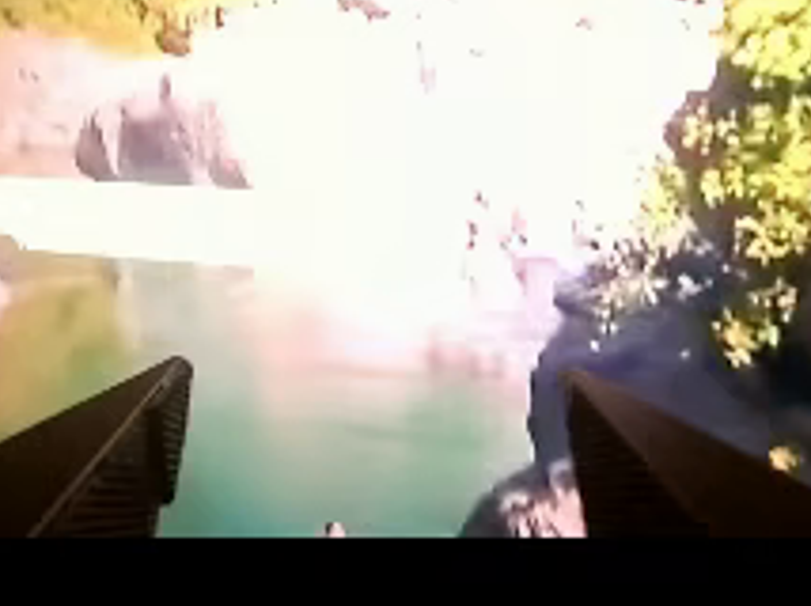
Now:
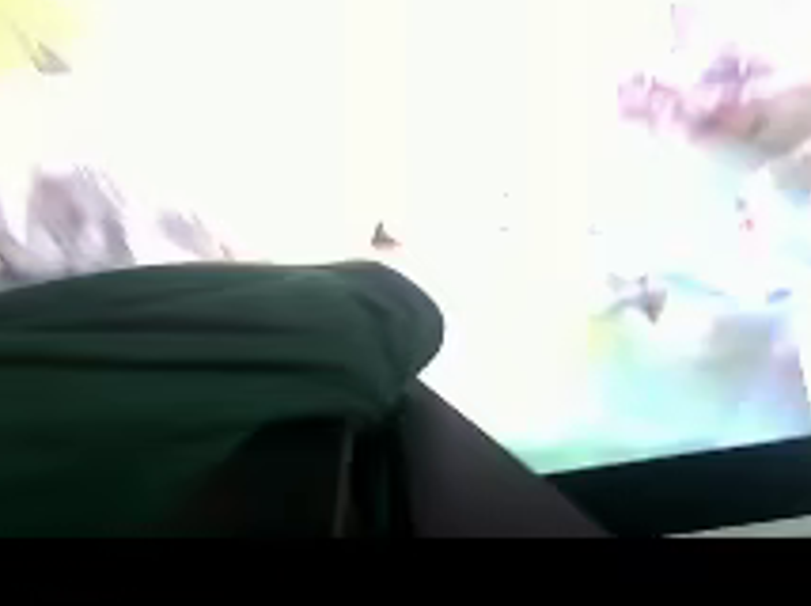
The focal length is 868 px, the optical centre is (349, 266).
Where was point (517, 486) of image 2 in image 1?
on the gripper
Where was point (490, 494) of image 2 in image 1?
on the gripper
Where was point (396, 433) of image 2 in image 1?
on the gripper
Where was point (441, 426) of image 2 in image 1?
on the gripper
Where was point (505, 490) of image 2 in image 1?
on the gripper
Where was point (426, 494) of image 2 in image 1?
on the gripper
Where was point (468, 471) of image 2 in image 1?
on the gripper
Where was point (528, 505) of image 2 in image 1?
on the gripper
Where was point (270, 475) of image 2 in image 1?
on the gripper
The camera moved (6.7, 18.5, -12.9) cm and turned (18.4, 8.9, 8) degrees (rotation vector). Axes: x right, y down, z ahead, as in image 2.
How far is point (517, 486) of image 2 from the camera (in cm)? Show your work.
In image 1: it moves with the camera, so can't triangulate
Estimated depth ≈ 11.1 cm
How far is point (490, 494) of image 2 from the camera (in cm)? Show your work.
In image 1: it moves with the camera, so can't triangulate
Estimated depth ≈ 10.8 cm
